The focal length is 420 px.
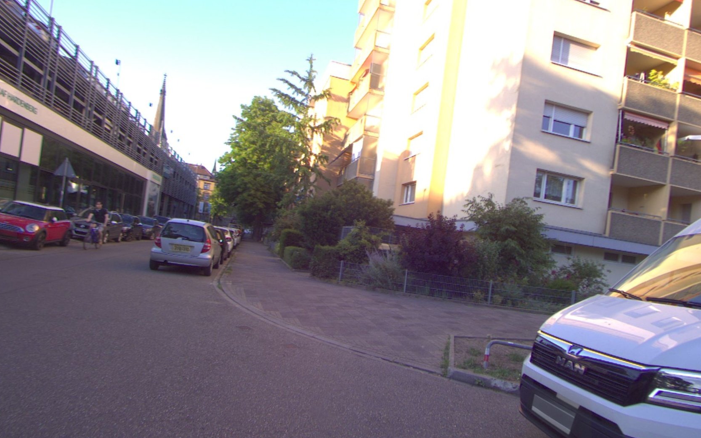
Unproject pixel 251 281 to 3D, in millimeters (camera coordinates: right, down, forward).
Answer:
(-2954, 1800, 12329)

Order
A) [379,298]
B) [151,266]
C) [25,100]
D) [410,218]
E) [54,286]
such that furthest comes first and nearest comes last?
[410,218] > [25,100] > [151,266] > [379,298] > [54,286]

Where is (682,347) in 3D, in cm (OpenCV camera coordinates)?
(206, 77, 250)

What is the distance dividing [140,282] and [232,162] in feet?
155

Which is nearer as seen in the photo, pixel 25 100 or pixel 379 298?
pixel 379 298

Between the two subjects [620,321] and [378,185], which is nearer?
[620,321]

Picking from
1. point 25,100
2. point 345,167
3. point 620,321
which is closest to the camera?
point 620,321

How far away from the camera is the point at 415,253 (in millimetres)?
12768

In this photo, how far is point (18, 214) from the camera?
1401 cm

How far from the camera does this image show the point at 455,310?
10.7 meters

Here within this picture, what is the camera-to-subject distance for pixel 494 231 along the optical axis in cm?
1485

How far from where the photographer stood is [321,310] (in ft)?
29.9

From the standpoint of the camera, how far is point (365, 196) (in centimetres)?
1888

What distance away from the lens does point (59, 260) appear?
12.0 meters

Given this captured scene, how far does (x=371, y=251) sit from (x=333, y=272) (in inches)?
60.7

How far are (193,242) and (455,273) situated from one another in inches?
309

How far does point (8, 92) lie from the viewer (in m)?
17.3

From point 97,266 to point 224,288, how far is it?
12.4 ft

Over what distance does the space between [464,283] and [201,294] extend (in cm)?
909

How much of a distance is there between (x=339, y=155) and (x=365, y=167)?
20.2 feet

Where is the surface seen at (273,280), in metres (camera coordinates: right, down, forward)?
(-2.46, 1.90, 13.23)

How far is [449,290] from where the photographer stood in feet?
44.2

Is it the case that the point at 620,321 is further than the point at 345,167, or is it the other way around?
the point at 345,167
